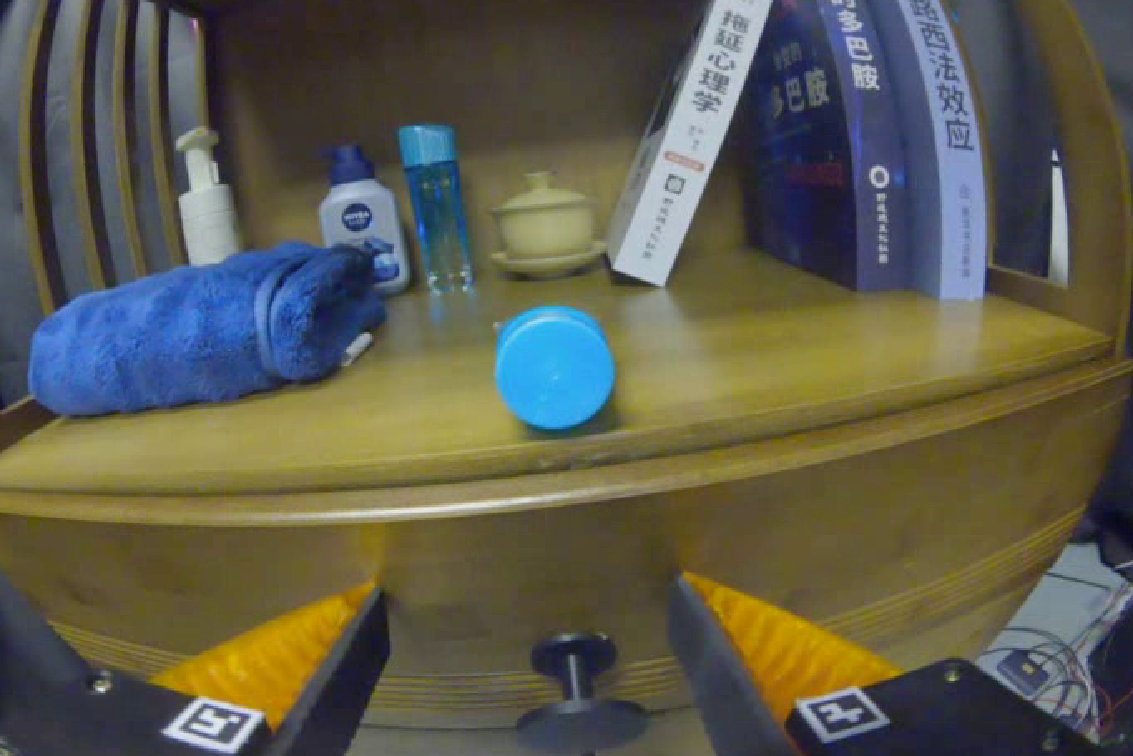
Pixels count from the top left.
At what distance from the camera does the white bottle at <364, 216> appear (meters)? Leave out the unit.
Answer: 0.378
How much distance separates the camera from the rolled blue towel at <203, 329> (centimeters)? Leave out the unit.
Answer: 18.5
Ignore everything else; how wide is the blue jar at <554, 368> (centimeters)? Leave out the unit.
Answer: 3.0
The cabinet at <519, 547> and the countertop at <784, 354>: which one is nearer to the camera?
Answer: cabinet
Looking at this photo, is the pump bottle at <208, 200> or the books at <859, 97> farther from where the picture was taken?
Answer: pump bottle
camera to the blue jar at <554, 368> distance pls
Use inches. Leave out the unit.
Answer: 5.2
